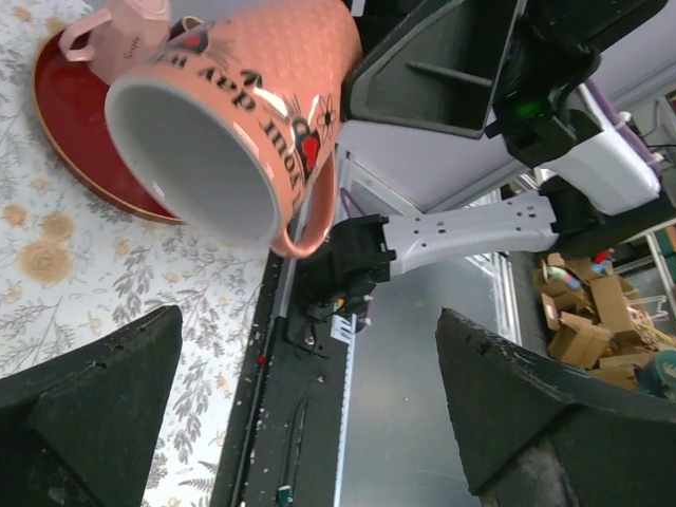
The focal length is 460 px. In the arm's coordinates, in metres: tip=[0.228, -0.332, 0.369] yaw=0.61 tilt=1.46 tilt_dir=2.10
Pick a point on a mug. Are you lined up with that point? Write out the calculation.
Mug: at (231, 116)
Going straight down, the gripper lands at: (64, 455)
Gap right in the picture ≈ -0.047 m, after correcting for the viewing angle (in raw pixels, the point is right of the landing spot)
Gap up in the picture ≈ 0.033 m
Picture right, in the arm's axes = (cos(yaw), sin(yaw)) = (cos(0.61), sin(0.61)) = (0.820, 0.573)
Picture up, in the arm's axes = (-sin(yaw), cos(yaw)) = (-0.573, 0.820)
Move = gap right * picture right + gap up * picture up = -0.047 * (0.820, 0.573) + 0.033 * (-0.573, 0.820) = (-0.057, 0.000) m
Target = tip + move = (0.228, -0.332) + (-0.057, 0.000) = (0.171, -0.332) m
Length of the move = sqrt((-0.057)^2 + 0.000^2) = 0.057 m
Lined up (within 0.02 m)? 0.057 >= 0.02, so no
